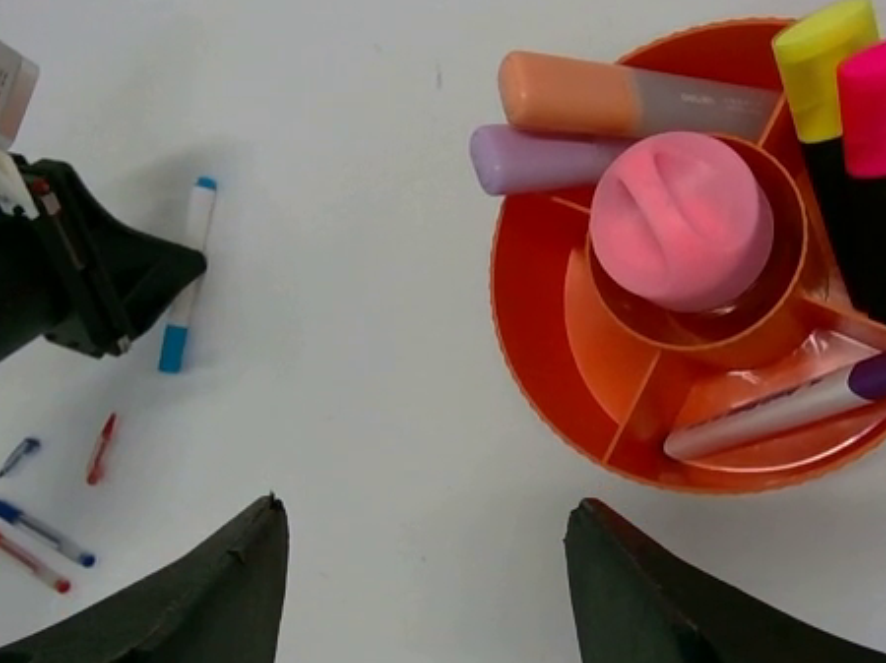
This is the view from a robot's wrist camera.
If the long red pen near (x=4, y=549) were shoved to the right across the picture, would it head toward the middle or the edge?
The middle
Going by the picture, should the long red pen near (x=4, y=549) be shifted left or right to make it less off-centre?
Right
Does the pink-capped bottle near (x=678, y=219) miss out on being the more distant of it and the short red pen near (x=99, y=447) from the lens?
Yes
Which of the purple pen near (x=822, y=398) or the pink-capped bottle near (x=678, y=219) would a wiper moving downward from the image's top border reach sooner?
The pink-capped bottle
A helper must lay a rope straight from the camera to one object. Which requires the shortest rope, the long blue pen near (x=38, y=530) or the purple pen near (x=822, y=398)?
The purple pen
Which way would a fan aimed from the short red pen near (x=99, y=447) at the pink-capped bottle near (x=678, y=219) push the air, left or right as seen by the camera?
Right
